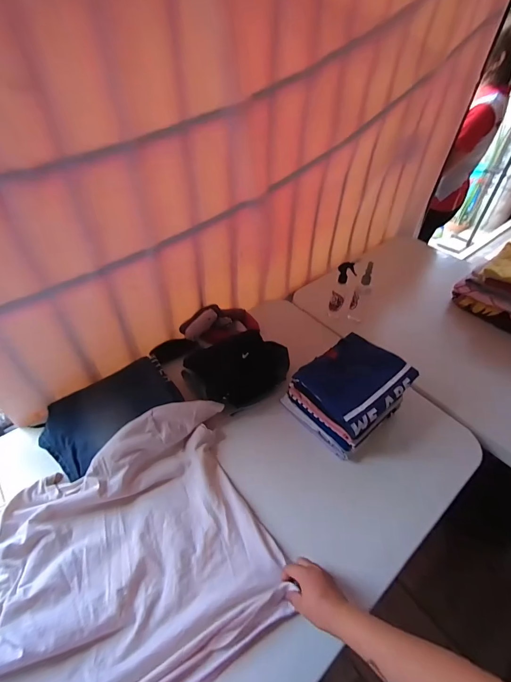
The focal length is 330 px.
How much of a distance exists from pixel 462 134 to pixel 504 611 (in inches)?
68.70

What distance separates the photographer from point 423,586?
118.3cm

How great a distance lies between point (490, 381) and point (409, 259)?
78.8 centimetres

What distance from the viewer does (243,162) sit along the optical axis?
30.72 inches

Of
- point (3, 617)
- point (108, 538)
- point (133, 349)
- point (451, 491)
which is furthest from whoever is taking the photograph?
point (133, 349)

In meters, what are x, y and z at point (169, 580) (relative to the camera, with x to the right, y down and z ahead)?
(-0.152, 0.425, 0.587)

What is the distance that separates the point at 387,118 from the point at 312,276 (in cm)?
55.0

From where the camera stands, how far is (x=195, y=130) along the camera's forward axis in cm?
68.3

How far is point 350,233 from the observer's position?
1295 mm

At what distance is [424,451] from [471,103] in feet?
4.529

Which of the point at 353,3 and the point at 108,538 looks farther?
the point at 353,3

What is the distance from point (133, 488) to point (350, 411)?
476 millimetres

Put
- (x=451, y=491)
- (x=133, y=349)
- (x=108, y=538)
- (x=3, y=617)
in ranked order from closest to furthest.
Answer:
(x=3, y=617) → (x=108, y=538) → (x=451, y=491) → (x=133, y=349)

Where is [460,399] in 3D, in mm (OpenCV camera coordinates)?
(665, 189, 1075)

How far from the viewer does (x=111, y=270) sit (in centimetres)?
70.8

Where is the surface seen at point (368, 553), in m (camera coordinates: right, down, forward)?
(0.260, 0.489, 0.761)

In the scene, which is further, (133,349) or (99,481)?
(133,349)

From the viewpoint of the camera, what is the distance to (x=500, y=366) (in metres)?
1.034

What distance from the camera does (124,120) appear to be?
0.595 metres

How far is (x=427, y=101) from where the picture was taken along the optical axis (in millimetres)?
1119

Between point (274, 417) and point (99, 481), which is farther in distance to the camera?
point (274, 417)

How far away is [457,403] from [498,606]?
2.123 feet

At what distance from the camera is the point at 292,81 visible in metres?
0.755
